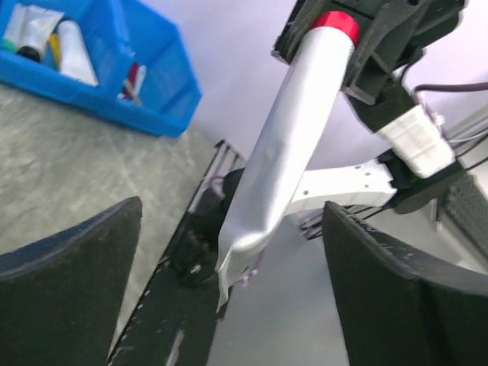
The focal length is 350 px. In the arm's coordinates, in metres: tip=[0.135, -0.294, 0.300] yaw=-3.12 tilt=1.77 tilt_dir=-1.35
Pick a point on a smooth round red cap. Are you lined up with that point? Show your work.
Smooth round red cap: pixel (337, 19)
Where the gripper would land if lowered vertically: (230, 207)
Offset right in the picture: about -0.005 m, ignoring height (the point only appears right of the landing spot because of the viewpoint)
Offset up in the picture: about 0.078 m
Picture right, in the arm's axes = (cos(yaw), sin(yaw)) = (cos(-3.12), sin(-3.12)) = (-1.000, -0.022)
Picture up, in the arm's axes = (-sin(yaw), cos(yaw)) = (0.022, -1.000)
Move = offset right * picture right + offset up * picture up = -0.005 * (-1.000, -0.022) + 0.078 * (0.022, -1.000) = (0.007, -0.078) m
Target = tip + move = (0.135, -0.294) + (0.007, -0.078) = (0.142, -0.372) m
Distance to move = sqrt(0.007^2 + (-0.078)^2) = 0.078 m
Lined up (within 0.02 m)? 0.078 >= 0.02, so no
